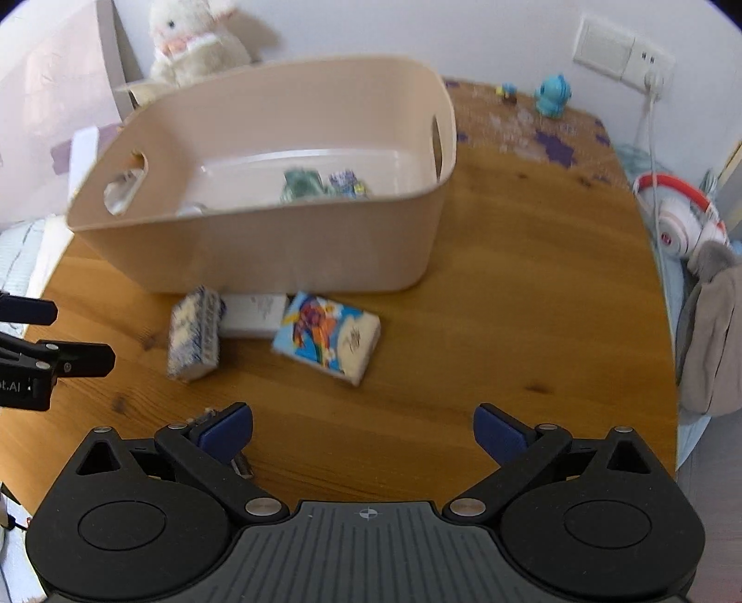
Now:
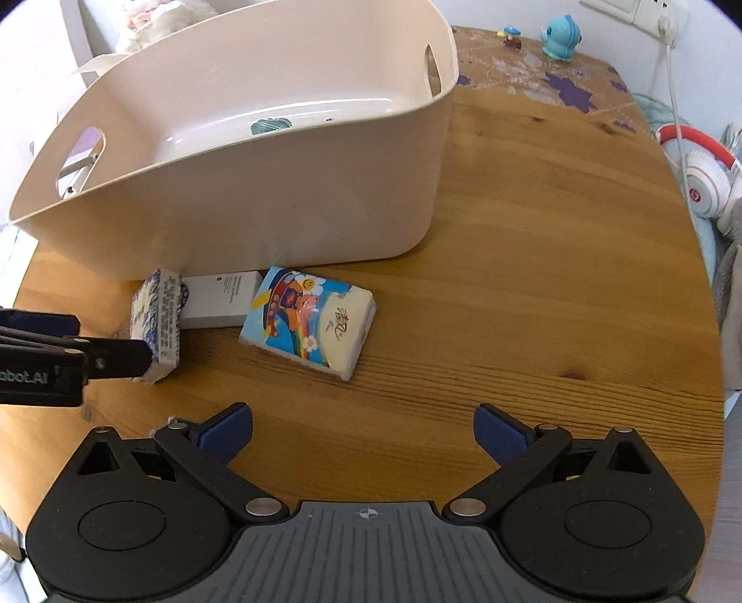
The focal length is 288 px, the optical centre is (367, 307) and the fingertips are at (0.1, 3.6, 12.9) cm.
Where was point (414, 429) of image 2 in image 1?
[410, 426]
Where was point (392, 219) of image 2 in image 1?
[400, 262]
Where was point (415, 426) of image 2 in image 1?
[411, 424]
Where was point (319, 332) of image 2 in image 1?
[337, 346]
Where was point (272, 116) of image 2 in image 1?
[298, 165]
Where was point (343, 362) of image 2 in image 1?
[354, 370]
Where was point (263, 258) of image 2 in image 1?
[291, 285]
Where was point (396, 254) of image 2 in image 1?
[399, 289]
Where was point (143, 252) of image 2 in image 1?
[186, 271]
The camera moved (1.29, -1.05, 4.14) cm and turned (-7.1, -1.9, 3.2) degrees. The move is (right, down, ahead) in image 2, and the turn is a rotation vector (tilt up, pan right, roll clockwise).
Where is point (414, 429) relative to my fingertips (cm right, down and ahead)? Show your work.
Match in image 1: (410, 426)
Lens distortion: small
With the camera's turn undone = (410, 426) rotated by (7.1, 1.9, -3.2) degrees = (423, 384)
Parallax in y = 384 − 429 = -45 px
Pixels from centre = 384 − 307 = 77 px
Depth = (focal length × move down − pixels from centre × move ahead) ÷ parallax = (288 × (-1.05) − 77 × 4.14) ÷ (-45) = (-302.4 − 318.78) ÷ (-45) = -621.18 ÷ (-45) = 13.8 cm
Right of the camera ≈ 2.4 cm
Down from the camera ≈ 6.3 cm
From the fingertips = (right, down, depth) − fingertips = (2.4, 6.3, 13.8) − (0.1, 3.6, 12.9) = (2.3, 2.7, 0.9) cm
Is that point where the fingertips would close? no
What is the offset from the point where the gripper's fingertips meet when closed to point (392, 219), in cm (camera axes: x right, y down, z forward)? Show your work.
Match in image 1: (400, 262)
Lens distortion: small
With the camera's turn undone = (400, 262) rotated by (7.1, 1.9, -3.2) degrees = (407, 222)
Parallax in x = 407 − 392 = 15 px
Pixels from centre = 407 − 367 = 40 px
Depth = (focal length × move right − pixels from centre × move ahead) ÷ parallax = (288 × 1.29 − 40 × 4.14) ÷ 15 = (371.52 − 165.6) ÷ 15 = 205.92 ÷ 15 = 13.7 cm
Right of the camera ≈ 1.2 cm
Down from the camera ≈ -4.4 cm
From the fingertips = (right, down, depth) − fingertips = (1.2, -4.4, 13.7) − (0.1, 3.6, 12.9) = (1.1, -8.0, 0.8) cm
Is that point where the fingertips would close? no
